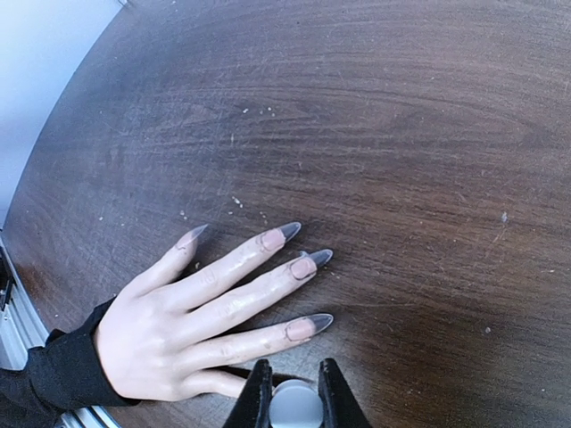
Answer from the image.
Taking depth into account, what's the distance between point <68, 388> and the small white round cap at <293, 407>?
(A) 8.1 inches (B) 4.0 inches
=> (A) 8.1 inches
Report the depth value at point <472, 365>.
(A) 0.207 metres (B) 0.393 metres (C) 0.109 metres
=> (C) 0.109 metres
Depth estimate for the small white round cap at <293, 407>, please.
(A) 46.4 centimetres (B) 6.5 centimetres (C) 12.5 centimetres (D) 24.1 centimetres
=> (B) 6.5 centimetres
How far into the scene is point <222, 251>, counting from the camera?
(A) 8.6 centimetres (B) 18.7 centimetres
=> (B) 18.7 centimetres
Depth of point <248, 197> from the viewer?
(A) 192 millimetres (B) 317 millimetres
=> (A) 192 millimetres
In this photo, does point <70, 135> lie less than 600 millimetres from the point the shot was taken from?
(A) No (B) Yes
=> (B) Yes
